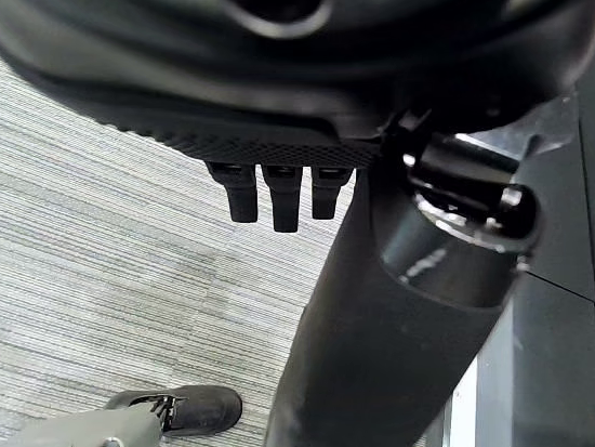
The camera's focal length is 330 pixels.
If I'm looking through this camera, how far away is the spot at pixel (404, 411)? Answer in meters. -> Close to 0.085 m.
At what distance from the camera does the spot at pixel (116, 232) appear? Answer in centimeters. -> 56.9 cm.
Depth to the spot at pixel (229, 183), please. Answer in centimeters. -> Somewhere near 12.8 cm.
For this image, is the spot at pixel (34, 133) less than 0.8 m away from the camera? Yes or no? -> Yes.
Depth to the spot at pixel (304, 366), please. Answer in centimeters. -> Close to 9.7 cm.
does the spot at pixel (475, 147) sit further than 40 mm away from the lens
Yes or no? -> Yes.
